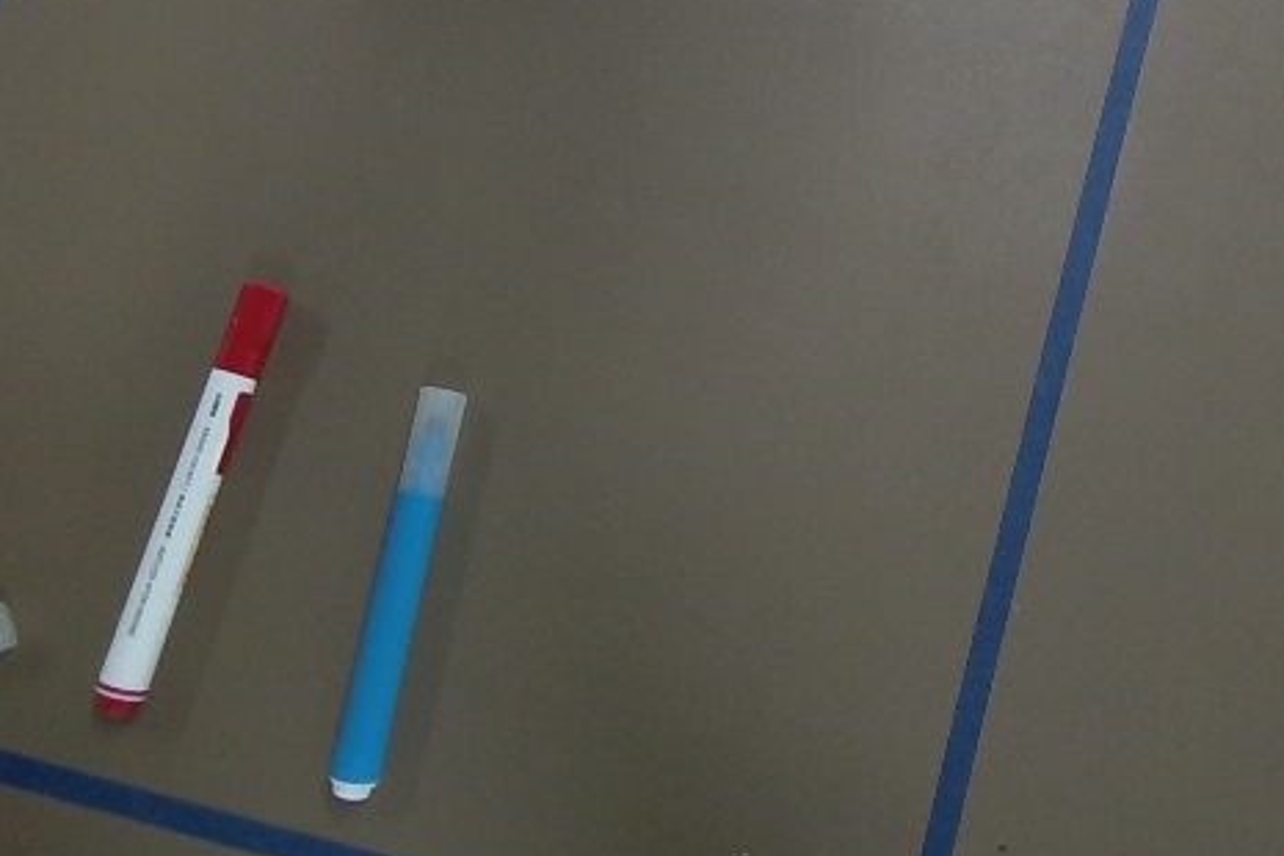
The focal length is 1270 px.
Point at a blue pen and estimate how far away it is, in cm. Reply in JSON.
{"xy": [360, 746], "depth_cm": 40.7}
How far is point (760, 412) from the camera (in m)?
0.442
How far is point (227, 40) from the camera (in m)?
0.453
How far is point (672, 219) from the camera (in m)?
0.451
